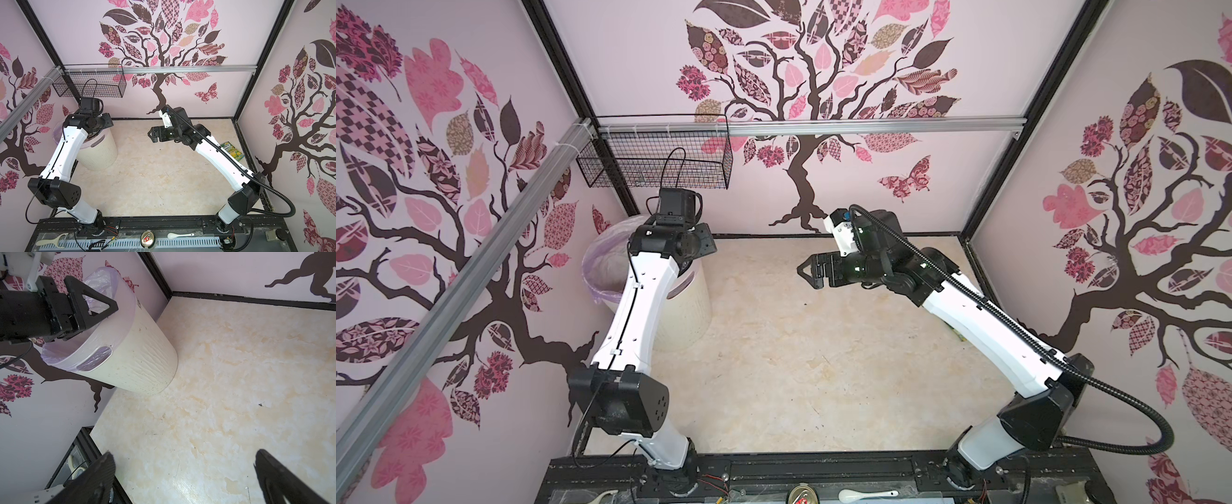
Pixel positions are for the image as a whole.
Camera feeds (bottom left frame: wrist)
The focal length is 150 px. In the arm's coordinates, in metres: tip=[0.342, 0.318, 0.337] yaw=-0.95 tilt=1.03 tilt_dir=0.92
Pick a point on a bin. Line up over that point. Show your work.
Bin: pixel (140, 359)
Going straight down, the gripper lands at: (242, 458)
Error right in the image ≈ -0.193 m
Error up in the image ≈ 0.214 m
Image right, in the arm's axes = (cos(yaw), sin(yaw)) = (cos(-0.95), sin(-0.95)) = (0.582, -0.813)
Image up, in the arm's axes = (-sin(yaw), cos(yaw)) = (0.813, 0.582)
Move = error right × image right + error up × image up = -0.193 × (0.582, -0.813) + 0.214 × (0.813, 0.582) = (0.062, 0.281) m
New position = tip + move = (0.342, 0.318) + (0.062, 0.281) = (0.404, 0.599) m
Distance to move = √(0.062² + 0.281²) = 0.288 m
Lined up to begin with (within 0.02 m)? 0.288 ≥ 0.02, so no
